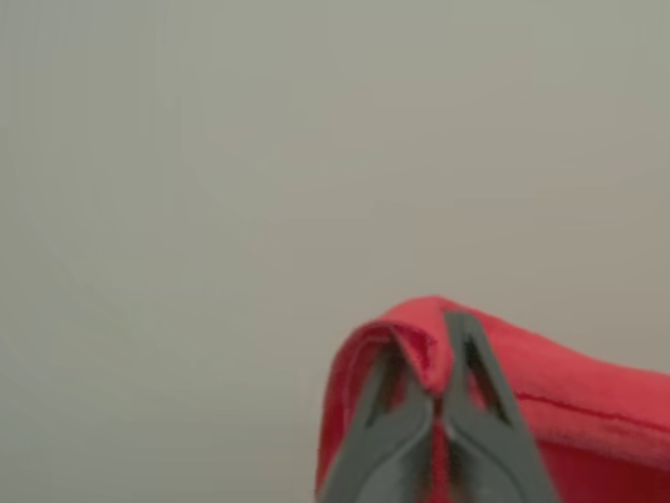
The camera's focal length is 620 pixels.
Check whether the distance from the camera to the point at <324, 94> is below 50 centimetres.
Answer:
yes
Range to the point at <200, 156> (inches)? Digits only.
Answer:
11.4
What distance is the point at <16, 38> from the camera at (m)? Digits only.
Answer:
0.273
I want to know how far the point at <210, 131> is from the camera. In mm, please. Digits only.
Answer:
287
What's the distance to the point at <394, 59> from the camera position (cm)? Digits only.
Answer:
27.8
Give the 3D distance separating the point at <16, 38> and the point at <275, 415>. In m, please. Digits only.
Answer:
0.206
